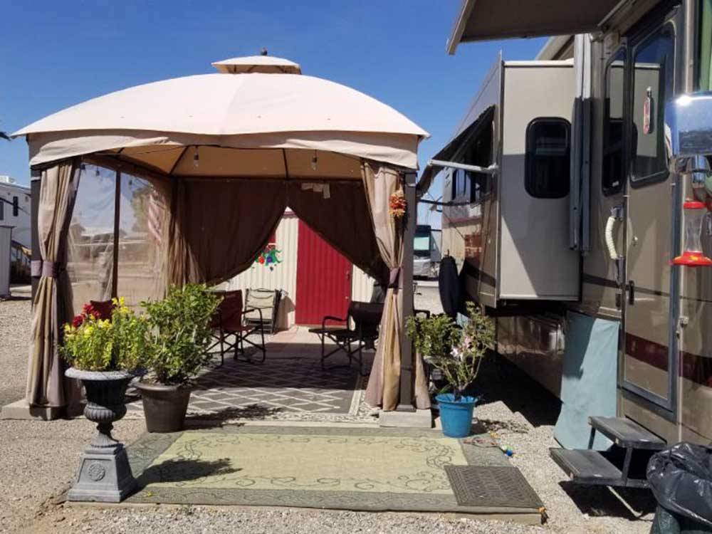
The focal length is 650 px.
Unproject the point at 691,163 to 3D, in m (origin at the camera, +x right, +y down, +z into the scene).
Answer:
(1.28, -0.40, 2.49)

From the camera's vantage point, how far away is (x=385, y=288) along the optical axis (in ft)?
26.1

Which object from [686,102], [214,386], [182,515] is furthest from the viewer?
[214,386]

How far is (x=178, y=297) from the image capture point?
17.5 feet

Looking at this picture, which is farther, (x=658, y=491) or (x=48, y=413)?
(x=48, y=413)

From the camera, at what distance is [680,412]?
3.26 meters

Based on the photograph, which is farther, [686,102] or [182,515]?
[182,515]

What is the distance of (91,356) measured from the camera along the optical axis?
12.3 feet

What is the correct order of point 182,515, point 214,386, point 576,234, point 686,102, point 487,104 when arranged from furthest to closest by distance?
point 214,386
point 487,104
point 576,234
point 182,515
point 686,102

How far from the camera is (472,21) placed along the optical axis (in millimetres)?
4457

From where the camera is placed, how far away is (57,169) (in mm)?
5484

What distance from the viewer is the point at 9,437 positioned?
501cm

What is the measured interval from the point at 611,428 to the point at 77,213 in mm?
5027

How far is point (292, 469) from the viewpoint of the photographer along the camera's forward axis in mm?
4328

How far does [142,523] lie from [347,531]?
43.5 inches

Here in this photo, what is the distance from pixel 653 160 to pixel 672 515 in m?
1.96

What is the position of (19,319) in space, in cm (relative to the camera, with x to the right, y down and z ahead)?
(-626, 97, 1216)

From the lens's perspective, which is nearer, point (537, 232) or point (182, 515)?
point (182, 515)

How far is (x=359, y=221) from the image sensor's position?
7836mm

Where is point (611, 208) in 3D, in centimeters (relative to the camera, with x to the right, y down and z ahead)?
(165, -38, 423)

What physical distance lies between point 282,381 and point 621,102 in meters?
4.63

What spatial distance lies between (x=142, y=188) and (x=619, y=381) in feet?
18.5

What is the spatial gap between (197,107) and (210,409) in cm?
269
